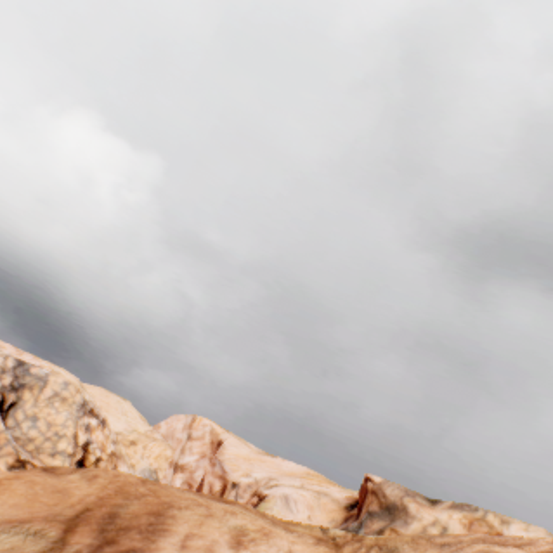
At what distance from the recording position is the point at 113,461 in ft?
134

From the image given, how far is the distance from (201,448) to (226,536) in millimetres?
46195

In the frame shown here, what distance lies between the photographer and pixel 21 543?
213 inches

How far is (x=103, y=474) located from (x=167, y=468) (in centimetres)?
4565

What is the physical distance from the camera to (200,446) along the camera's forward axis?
50.7 m

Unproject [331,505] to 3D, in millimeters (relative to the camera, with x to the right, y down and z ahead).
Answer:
(4204, 17022, 39391)

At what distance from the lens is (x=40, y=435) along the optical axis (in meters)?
34.8

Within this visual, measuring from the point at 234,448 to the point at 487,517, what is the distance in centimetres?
2234

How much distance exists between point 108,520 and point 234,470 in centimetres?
3998

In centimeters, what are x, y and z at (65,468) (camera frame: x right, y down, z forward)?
(-279, 262, 741)

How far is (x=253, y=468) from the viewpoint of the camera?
45.1m

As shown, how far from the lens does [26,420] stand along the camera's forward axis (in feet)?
114

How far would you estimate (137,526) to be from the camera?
6138mm

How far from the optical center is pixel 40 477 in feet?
22.0

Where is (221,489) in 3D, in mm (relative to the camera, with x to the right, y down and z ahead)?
(-4197, 17008, 42745)

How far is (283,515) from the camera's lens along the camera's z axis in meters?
37.5

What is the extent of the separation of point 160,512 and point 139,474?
149 ft
